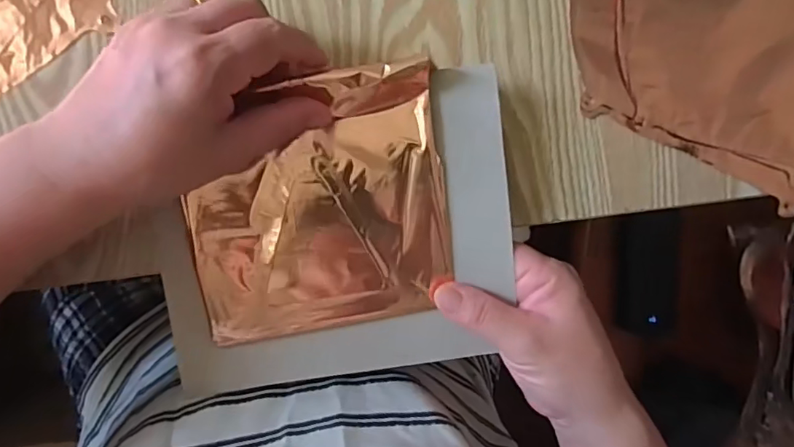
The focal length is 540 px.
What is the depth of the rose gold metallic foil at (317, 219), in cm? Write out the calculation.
Opposite edges: (187, 225), (445, 177)
Actual size ≈ 13.9 cm
Apparent size = sqrt((445 - 187)^2 + (225 - 177)^2) = 262 px
Distance = focal length * actual size / apparent size = 540 * 13.9 / 262 = 28.6 cm
